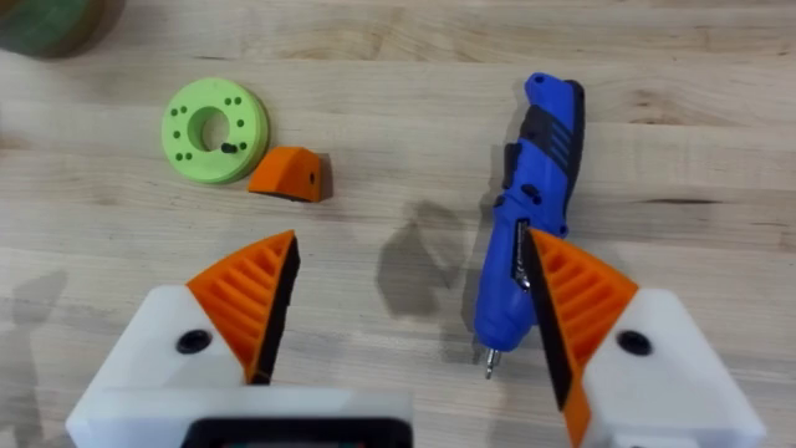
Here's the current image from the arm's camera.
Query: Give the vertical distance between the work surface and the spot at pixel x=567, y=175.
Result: 3.5 cm.
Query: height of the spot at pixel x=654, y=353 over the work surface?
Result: 27.0 cm.
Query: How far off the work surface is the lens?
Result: 36.9 cm.
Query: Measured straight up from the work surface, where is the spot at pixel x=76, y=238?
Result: 0.0 cm.
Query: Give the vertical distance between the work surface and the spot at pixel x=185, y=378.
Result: 28.9 cm.
